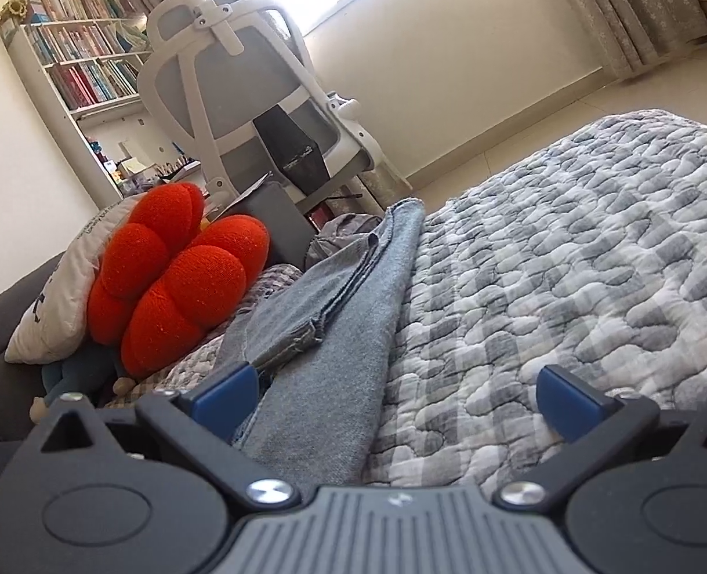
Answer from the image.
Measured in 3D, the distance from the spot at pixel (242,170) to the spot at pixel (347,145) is 31.5 cm.
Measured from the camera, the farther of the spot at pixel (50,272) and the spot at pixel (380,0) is the spot at pixel (380,0).
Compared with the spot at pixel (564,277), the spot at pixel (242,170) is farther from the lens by 93.6 cm.
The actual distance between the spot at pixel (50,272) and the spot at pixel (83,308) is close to 56.1 cm.
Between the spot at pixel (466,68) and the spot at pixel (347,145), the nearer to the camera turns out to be the spot at pixel (347,145).
